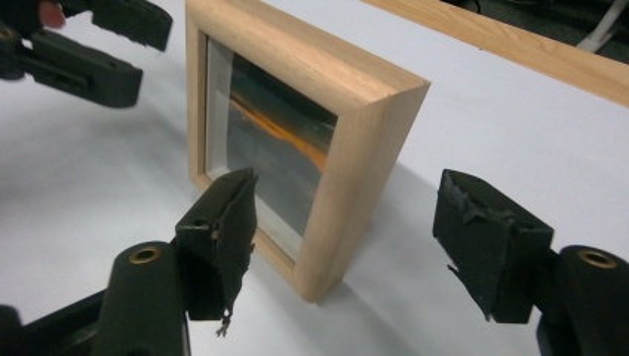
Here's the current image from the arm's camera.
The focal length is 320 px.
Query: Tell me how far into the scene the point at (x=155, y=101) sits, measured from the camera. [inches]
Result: 11.5
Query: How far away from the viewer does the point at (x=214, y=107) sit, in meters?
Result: 0.175
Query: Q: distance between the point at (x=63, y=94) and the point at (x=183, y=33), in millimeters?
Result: 135
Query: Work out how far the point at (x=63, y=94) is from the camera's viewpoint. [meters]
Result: 0.305
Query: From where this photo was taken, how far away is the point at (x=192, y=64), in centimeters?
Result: 16.1
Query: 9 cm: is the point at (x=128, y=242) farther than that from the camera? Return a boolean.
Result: true
